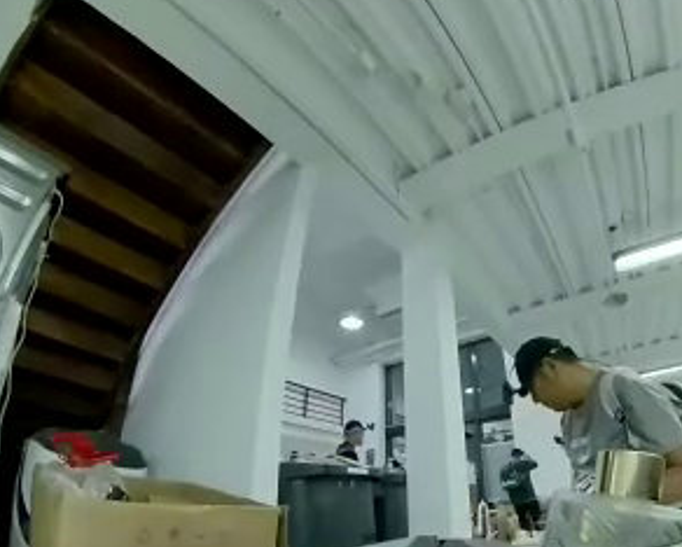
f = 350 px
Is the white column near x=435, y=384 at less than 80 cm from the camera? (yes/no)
No.
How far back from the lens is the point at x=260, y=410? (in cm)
110.5 cm.
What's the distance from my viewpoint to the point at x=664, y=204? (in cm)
181.8 cm.
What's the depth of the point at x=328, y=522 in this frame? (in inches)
46.0 in.
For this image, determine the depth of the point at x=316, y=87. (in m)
1.663 m.
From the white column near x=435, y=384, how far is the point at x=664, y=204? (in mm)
2022 mm.
